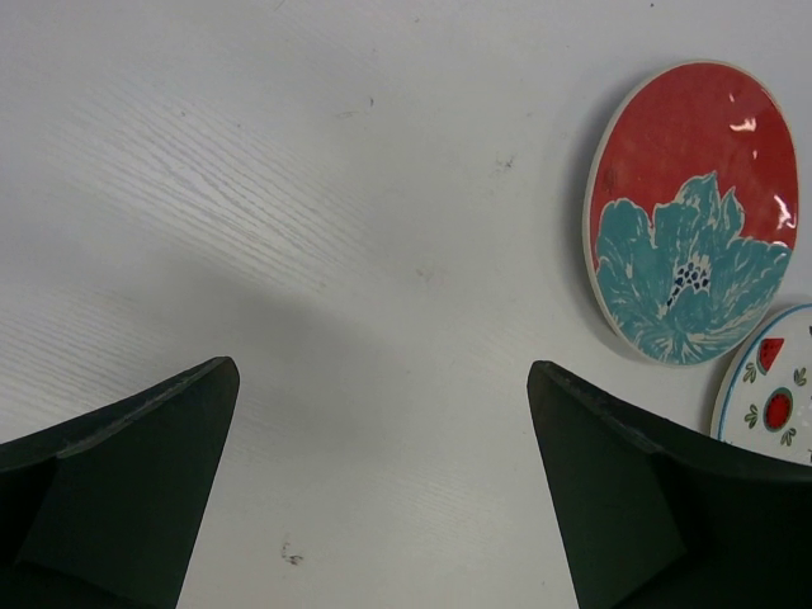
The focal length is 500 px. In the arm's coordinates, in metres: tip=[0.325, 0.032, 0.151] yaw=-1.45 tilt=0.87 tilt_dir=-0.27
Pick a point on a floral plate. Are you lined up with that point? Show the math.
Floral plate: at (690, 208)
Spot straight below the gripper: (292, 320)
Offset right in the picture ≈ 0.291 m
Offset up in the picture ≈ 0.072 m
Picture right, in the arm's axes = (cos(yaw), sin(yaw)) = (cos(-1.45), sin(-1.45)) = (0.121, -0.993)
Picture up, in the arm's axes = (-sin(yaw), cos(yaw)) = (0.993, 0.121)
Move = offset right × picture right + offset up × picture up = 0.291 × (0.121, -0.993) + 0.072 × (0.993, 0.121) = (0.107, -0.280) m
Goal = tip + move = (0.325, 0.032) + (0.107, -0.280) = (0.432, -0.248) m
Length of the move = √(0.107² + (-0.280)²) = 0.300 m
Lined up (within 0.02 m)? 0.300 ≥ 0.02, so no
